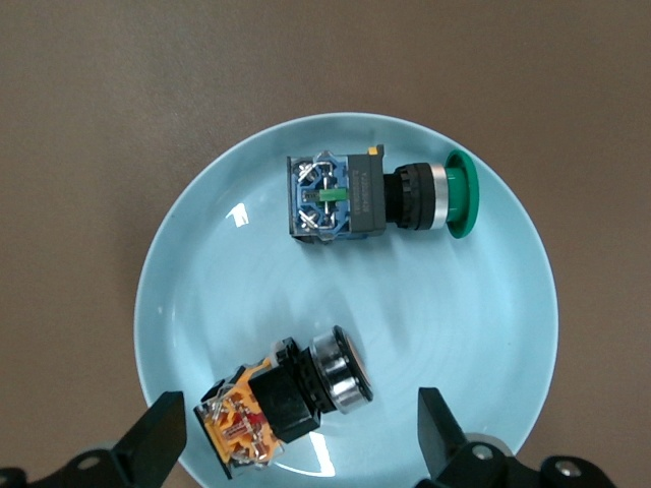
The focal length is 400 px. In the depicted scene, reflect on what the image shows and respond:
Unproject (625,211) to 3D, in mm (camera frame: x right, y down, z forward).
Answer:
(153, -19, 201)

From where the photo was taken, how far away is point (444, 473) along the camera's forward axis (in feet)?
0.310

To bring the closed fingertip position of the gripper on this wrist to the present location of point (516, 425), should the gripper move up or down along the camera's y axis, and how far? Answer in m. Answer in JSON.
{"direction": "down", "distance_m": 0.019}

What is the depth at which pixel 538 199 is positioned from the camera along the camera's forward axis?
0.651ft

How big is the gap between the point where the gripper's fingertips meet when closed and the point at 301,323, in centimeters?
3.5

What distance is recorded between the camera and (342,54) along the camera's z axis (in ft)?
0.642

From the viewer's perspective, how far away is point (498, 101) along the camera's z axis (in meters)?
0.199

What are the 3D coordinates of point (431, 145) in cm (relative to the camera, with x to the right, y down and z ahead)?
(4.7, -4.7, 17.9)

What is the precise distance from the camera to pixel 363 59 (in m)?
0.196

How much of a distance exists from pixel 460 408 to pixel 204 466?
0.120 meters

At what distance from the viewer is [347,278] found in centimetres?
18.9

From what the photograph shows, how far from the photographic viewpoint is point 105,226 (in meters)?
0.186

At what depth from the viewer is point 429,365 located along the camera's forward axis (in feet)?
0.623

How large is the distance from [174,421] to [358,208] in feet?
0.346

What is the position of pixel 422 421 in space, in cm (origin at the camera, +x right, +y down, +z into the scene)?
(3.4, 6.3, 14.3)

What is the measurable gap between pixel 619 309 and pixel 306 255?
0.530ft

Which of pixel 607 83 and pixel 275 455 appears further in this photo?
pixel 607 83

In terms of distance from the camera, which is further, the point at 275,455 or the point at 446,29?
the point at 446,29

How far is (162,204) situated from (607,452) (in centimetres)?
25.1

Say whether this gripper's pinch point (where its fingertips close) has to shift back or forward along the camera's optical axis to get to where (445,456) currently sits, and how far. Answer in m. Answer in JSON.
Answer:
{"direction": "back", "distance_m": 0.050}

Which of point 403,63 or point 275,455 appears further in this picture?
point 403,63

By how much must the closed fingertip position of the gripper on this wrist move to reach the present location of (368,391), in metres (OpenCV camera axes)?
(0.027, -0.004, -0.005)

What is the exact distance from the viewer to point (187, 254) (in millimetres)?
181

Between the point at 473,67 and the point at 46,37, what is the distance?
209 millimetres

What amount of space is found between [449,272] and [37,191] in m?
0.200
